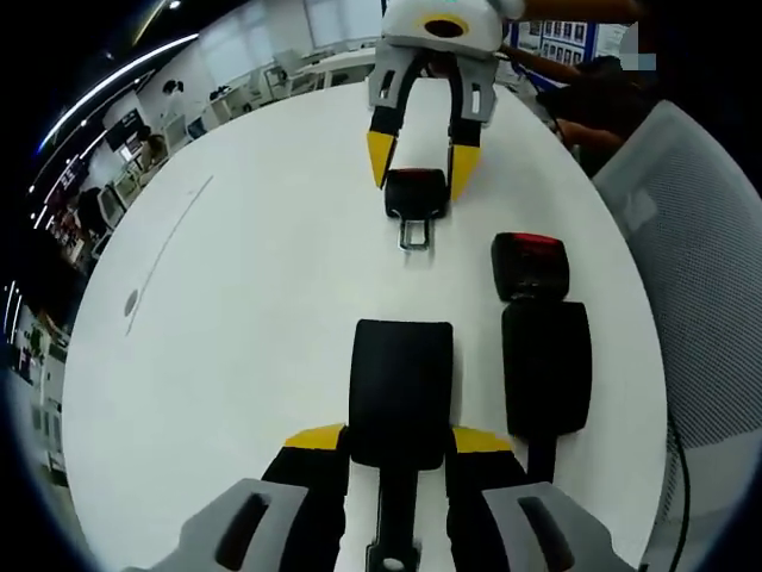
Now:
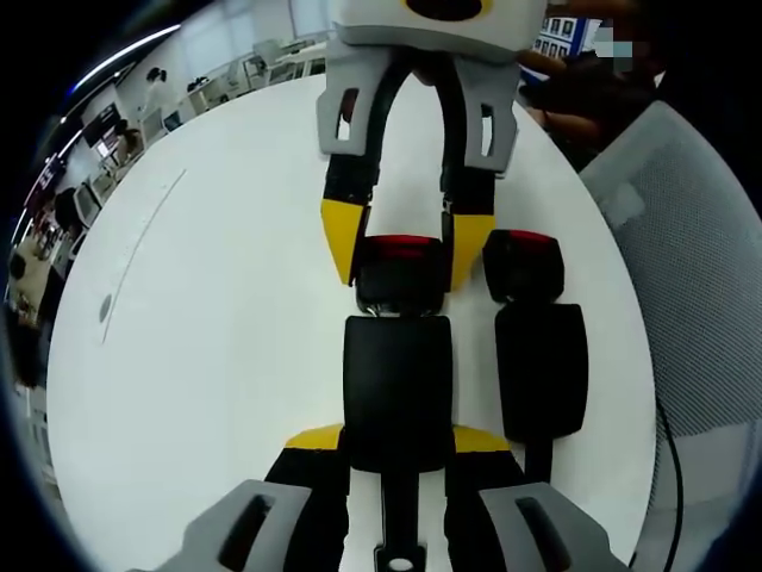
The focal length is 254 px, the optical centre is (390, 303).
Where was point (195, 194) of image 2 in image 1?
[218, 199]
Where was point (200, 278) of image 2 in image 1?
[222, 277]
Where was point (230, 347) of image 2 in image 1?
[249, 340]
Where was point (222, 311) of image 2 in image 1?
[242, 307]
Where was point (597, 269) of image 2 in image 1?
[606, 271]
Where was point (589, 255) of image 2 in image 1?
[599, 257]
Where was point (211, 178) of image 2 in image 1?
[233, 184]
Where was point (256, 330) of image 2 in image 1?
[274, 325]
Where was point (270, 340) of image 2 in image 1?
[287, 334]
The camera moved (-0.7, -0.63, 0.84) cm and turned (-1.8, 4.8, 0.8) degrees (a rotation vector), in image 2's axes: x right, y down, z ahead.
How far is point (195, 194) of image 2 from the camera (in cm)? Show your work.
In image 1: (218, 199)
Lens distortion: too large to triangulate
Depth by eye ≈ 22.2 cm
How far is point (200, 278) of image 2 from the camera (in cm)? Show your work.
In image 1: (222, 277)
Lens distortion: too large to triangulate
Depth by eye ≈ 17.1 cm
